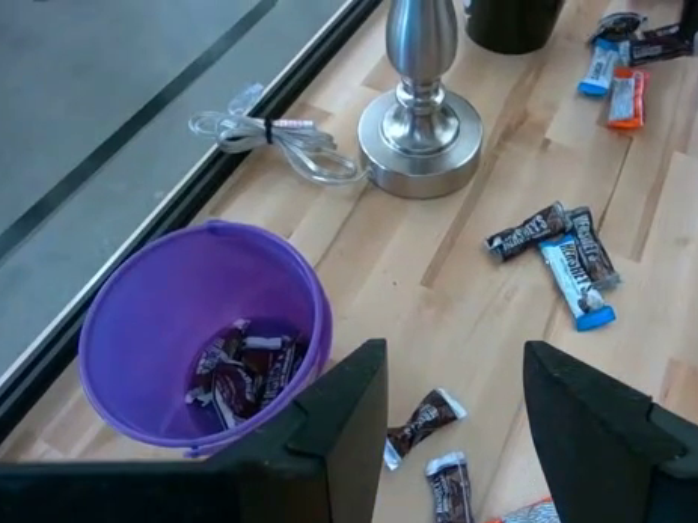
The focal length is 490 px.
Query: As the image shows it, is the dark brown candy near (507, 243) left or right of the purple basket near (219, 273)?
Result: right
Query: After a forward step of 220 mm, would the gripper's fingertips sit beyond the dark brown candy? Answer yes or no.
Result: No
